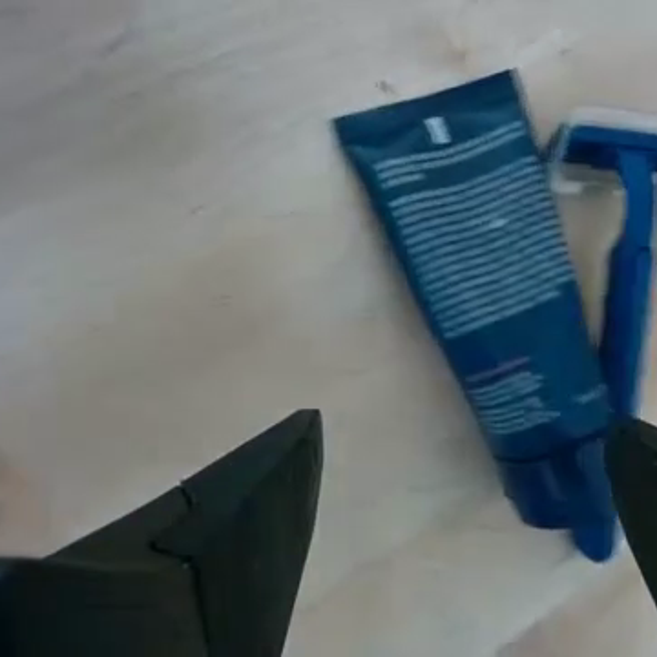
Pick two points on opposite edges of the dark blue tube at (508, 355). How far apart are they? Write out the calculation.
True span ≈ 11.2 cm
Endpoints: (423, 97), (566, 528)
Span in pixels = √((566 − 423)² + (528 − 97)²) = 454 px
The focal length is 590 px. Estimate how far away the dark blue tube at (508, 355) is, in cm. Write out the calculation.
Distance from the camera = focal length × true span ÷ span in pixels = 590 × 11.2 ÷ 454 = 14.6 cm
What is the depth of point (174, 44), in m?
0.118
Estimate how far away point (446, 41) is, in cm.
13.7
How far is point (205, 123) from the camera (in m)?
0.122
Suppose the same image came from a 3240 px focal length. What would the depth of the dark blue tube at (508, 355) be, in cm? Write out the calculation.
Distance from the camera = focal length × true span ÷ span in pixels = 3240 × 11.2 ÷ 454 = 79.9 cm
